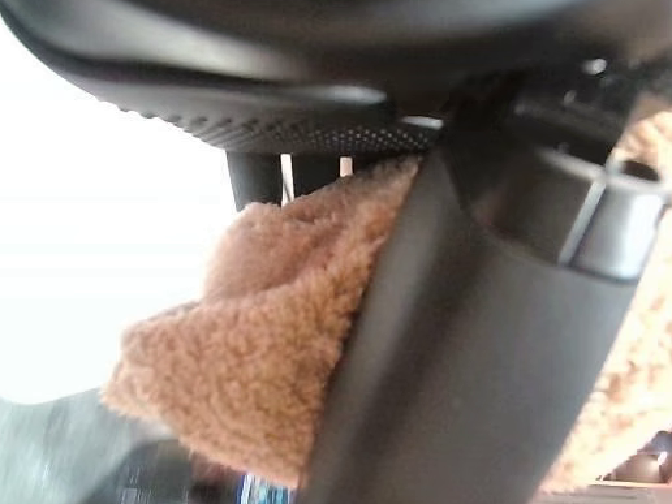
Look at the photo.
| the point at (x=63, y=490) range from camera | 11.8 inches |
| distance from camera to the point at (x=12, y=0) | 1.9 inches |
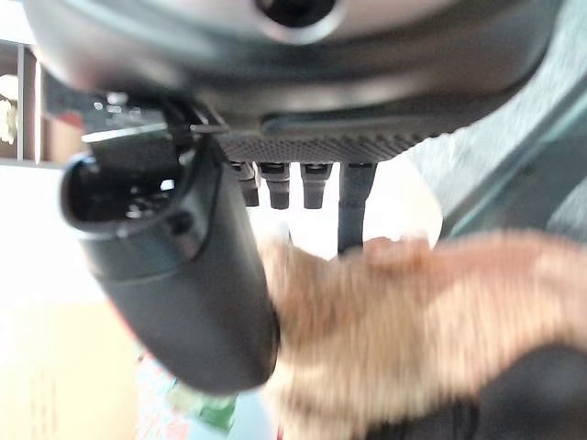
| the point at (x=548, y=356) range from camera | 3.2 inches |
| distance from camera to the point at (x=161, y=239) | 2.2 inches |
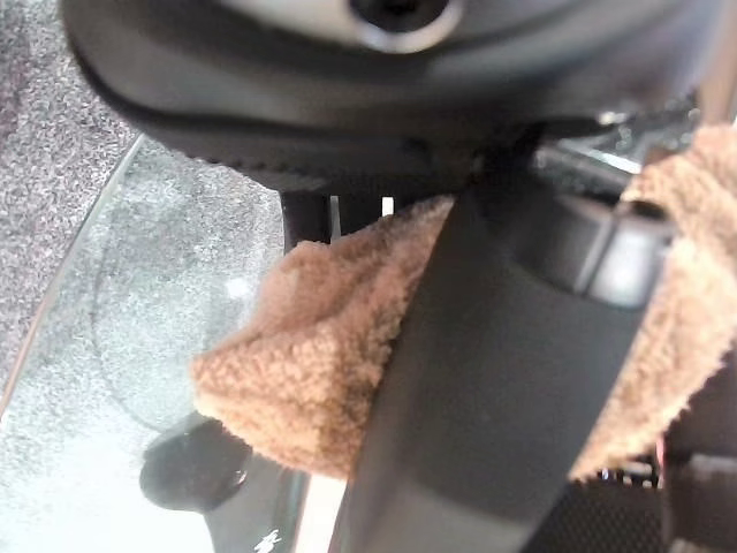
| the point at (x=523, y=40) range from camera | 1.6 inches |
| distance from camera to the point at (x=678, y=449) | 2.8 inches |
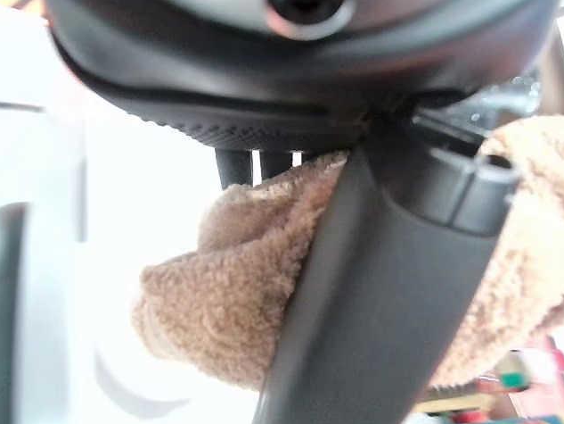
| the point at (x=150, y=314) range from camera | 2.9 inches |
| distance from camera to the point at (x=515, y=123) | 2.6 inches |
